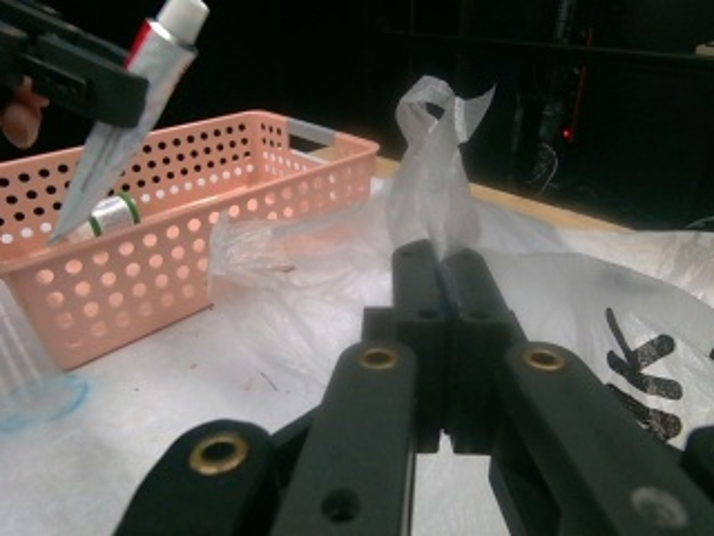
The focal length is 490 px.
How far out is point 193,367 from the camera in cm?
31.5

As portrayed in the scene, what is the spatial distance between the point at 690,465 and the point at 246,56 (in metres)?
1.327

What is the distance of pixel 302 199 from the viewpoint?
38.8 centimetres

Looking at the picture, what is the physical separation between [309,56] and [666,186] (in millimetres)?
1277

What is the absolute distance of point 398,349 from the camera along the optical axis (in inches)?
2.86

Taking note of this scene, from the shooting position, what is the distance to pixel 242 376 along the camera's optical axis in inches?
11.92

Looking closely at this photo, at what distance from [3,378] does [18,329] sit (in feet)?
0.181

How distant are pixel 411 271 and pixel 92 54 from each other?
0.182 m

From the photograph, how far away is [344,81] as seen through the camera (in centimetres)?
144.9

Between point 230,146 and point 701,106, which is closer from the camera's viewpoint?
point 230,146

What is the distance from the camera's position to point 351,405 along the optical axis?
0.061m

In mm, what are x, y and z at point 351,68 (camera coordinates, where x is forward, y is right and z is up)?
(1447, -14, 595)

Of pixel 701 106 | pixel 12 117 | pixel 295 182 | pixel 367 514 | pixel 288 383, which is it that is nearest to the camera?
pixel 367 514

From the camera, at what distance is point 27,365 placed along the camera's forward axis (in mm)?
330

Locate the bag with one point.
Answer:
(429, 157)

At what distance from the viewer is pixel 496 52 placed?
1127 mm

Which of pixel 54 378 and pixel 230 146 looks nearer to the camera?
pixel 54 378

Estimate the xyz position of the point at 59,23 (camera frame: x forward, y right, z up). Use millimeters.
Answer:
(227, -133, 110)
